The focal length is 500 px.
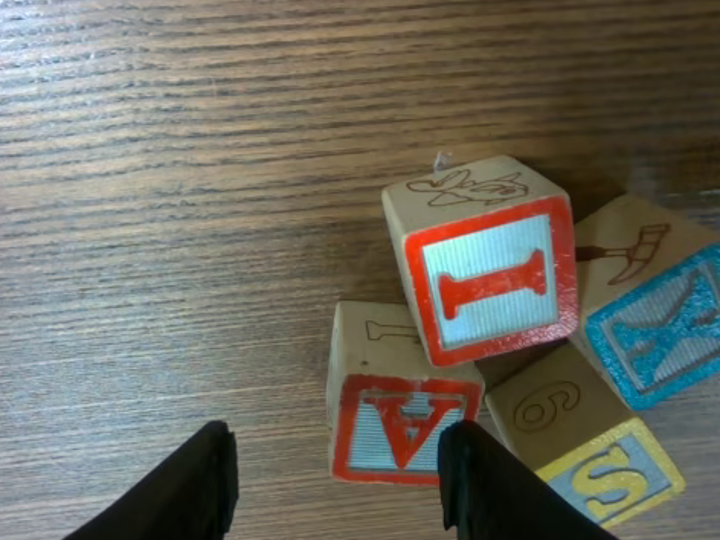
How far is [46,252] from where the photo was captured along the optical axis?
0.115 m

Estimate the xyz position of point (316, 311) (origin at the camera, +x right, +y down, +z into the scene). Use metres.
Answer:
(-0.011, 0.011, 0.126)

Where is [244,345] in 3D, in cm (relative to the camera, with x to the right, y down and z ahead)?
(-3.0, 2.0, 12.8)

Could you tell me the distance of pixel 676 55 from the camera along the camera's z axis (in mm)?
106

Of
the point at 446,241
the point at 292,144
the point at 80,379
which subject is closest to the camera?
the point at 446,241

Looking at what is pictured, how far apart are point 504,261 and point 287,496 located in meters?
0.107

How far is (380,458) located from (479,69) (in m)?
0.086

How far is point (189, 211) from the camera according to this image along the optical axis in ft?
0.370

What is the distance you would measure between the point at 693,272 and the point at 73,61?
12.8cm

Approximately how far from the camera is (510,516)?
0.064m

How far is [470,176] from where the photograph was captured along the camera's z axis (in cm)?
10.3

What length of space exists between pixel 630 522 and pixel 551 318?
0.119 metres

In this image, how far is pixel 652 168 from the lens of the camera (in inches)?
4.58

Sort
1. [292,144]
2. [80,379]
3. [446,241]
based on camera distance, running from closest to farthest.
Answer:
[446,241] → [292,144] → [80,379]

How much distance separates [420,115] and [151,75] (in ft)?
0.186

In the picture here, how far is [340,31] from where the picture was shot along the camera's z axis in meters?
0.100

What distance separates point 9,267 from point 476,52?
0.118 m

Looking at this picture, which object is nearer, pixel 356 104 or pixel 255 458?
pixel 356 104

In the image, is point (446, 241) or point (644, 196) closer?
point (446, 241)

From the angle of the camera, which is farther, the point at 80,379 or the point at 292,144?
the point at 80,379

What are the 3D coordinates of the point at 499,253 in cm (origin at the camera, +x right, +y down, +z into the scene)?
(2.5, -0.3, 8.9)

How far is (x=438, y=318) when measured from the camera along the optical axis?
9.3 centimetres

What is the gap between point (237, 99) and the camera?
0.340ft
